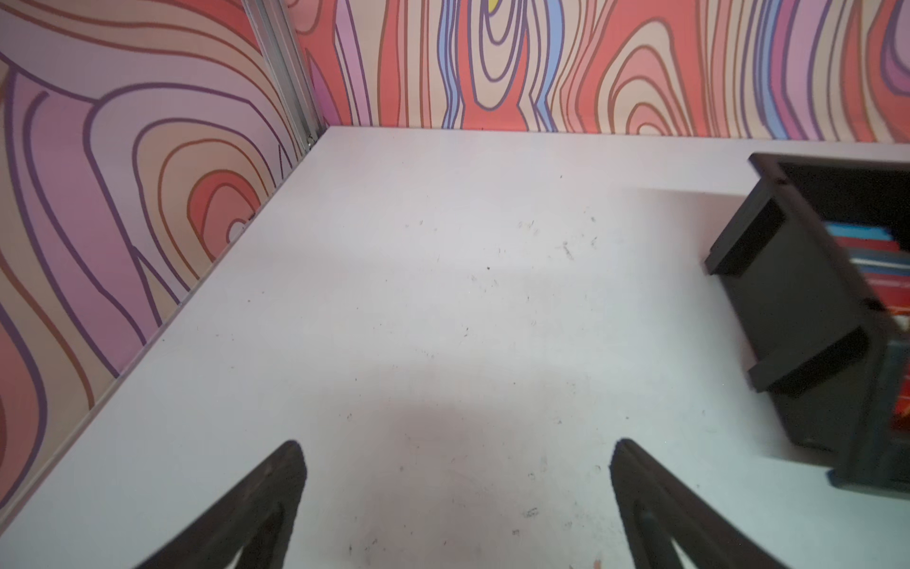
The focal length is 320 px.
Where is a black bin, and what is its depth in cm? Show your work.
Position in the image: (787, 305)
Endpoints: (807, 156), (807, 447)
Span in the image = 447 - 156 = 291 px
Physical span ≈ 17.1 cm
Depth = focal length · physical span / span in the image = 320 · 17.1 / 291 = 18.8 cm
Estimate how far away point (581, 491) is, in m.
0.166
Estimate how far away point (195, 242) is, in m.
0.321
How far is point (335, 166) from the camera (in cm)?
38.6
